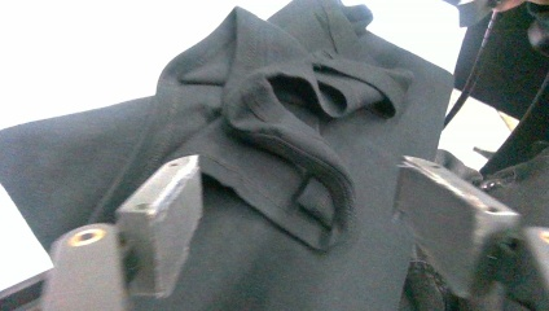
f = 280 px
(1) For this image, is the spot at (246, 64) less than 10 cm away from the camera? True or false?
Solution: False
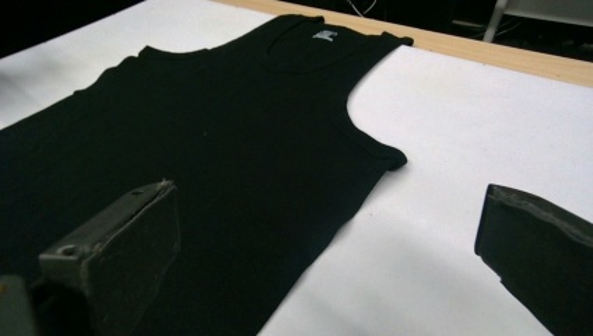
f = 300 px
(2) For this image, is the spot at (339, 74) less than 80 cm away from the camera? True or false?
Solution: True
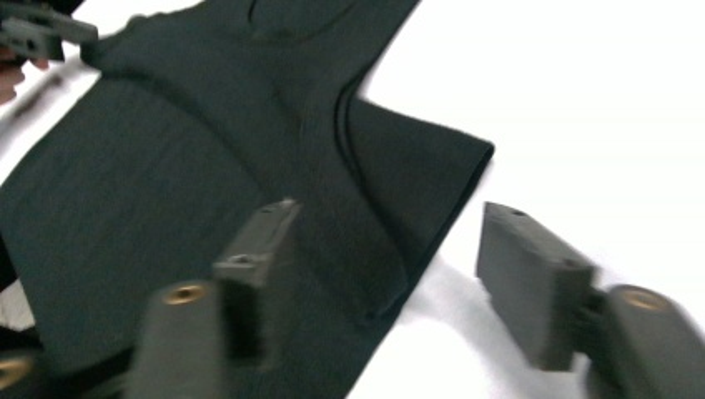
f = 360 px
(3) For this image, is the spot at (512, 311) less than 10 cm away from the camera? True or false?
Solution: True
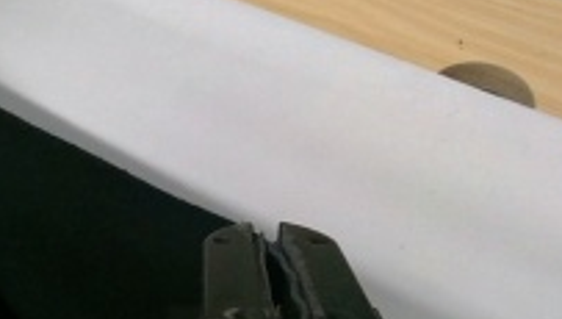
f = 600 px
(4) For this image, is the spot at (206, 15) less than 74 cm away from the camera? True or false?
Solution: True
